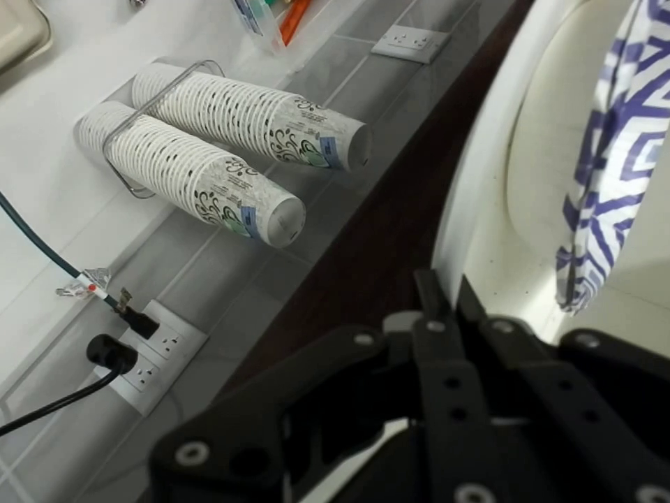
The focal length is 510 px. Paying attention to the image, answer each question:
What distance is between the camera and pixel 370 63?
2.791 ft

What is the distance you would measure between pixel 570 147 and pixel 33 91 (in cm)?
72.0

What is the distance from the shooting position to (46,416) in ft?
2.146

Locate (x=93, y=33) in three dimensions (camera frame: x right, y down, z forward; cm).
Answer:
(-33.1, -30.0, 71.0)

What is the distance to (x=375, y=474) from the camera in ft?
0.275

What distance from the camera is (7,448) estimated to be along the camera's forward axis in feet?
2.108

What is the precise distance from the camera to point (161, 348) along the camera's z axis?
647 millimetres

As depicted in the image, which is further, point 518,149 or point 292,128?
point 292,128

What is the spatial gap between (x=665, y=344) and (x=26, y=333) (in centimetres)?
78.2

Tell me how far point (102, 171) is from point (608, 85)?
2.590 feet

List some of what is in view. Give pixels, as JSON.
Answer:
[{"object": "blue-patterned plate", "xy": [627, 154]}]

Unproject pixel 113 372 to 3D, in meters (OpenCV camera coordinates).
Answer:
(-0.261, 0.142, 0.608)

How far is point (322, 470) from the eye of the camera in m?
0.109

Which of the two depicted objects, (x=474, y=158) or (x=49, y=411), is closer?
(x=474, y=158)

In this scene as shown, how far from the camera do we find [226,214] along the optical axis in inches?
22.65

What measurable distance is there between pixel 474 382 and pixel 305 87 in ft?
2.722

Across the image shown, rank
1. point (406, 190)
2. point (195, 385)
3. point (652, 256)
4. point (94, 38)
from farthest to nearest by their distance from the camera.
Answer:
1. point (94, 38)
2. point (195, 385)
3. point (652, 256)
4. point (406, 190)

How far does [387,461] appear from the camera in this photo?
8.6 cm
